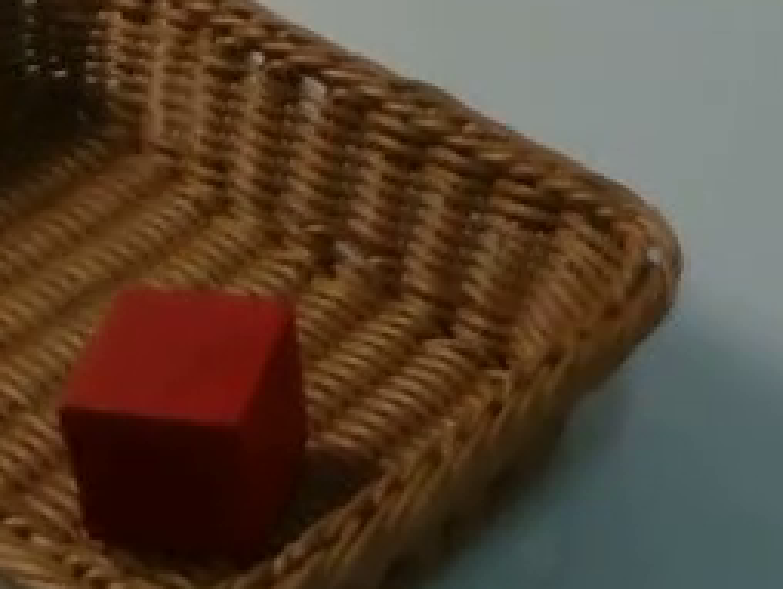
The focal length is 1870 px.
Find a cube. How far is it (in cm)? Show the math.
Pixel: (183, 393)
Edges: (174, 553), (191, 295)
Span in the image = √((191 − 174)² + (553 − 295)²) = 259 px
Real span ≈ 7.0 cm
Depth = focal length × real span / span in the image = 1870 × 7.0 / 259 = 50.5 cm
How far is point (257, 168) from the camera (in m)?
0.597
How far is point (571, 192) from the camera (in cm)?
51.7
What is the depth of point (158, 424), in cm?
47.3
